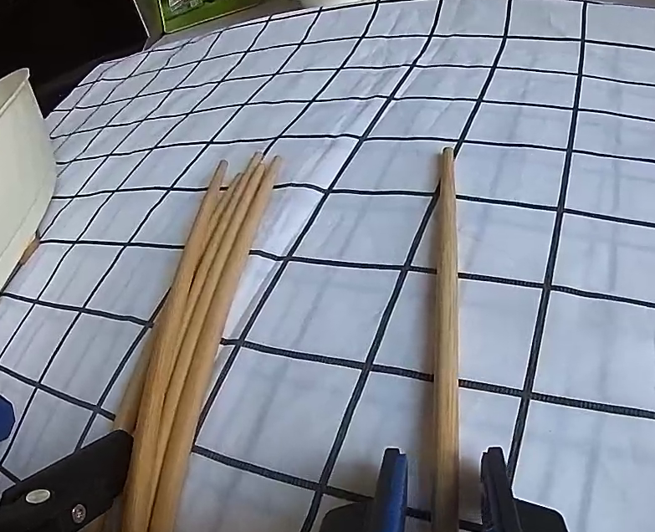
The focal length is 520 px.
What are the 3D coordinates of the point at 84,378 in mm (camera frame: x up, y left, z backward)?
(-39, 98, -185)

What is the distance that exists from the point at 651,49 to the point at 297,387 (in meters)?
0.268

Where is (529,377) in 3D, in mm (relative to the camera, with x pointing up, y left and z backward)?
(-30, -55, -131)

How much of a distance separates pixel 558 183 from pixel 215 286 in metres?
0.135

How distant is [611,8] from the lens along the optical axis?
0.253 meters

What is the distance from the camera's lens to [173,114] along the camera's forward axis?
13.26 inches

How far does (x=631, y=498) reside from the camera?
0.099m

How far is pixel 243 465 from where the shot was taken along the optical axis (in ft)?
0.458

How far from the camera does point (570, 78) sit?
0.240 metres

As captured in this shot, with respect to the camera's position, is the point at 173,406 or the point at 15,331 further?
the point at 15,331

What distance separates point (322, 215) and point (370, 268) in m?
0.040

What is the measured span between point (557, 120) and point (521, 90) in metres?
0.035

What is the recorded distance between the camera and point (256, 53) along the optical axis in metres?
0.361

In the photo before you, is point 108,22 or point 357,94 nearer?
point 357,94

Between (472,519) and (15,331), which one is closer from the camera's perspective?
(472,519)

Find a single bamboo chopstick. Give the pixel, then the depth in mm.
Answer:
(448, 366), 140 mm

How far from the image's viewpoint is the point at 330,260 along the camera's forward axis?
0.614ft

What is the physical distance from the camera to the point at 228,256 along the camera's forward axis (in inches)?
7.77
